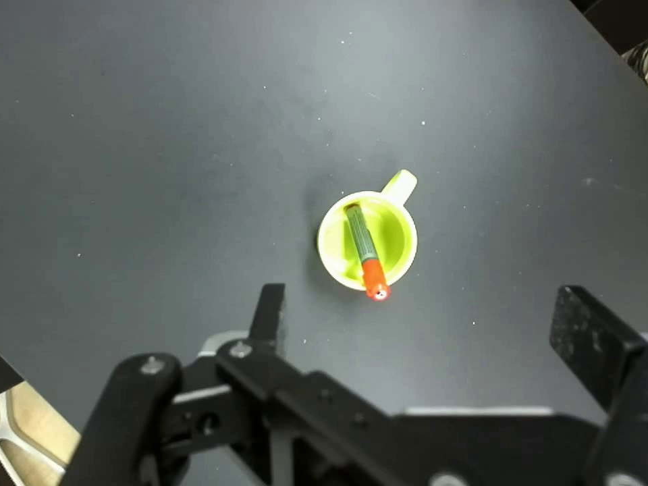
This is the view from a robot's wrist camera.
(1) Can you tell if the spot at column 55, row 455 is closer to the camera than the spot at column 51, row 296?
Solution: no
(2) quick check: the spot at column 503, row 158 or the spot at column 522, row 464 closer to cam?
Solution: the spot at column 522, row 464
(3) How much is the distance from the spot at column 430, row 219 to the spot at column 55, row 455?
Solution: 1.328 meters
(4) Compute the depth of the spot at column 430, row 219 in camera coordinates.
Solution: 0.531 meters
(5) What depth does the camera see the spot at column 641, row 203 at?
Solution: 0.543 meters
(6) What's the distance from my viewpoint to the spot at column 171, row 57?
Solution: 0.516 meters
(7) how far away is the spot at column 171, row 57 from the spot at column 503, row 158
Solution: 0.367 meters
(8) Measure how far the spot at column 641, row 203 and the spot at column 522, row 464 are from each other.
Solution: 0.565 meters
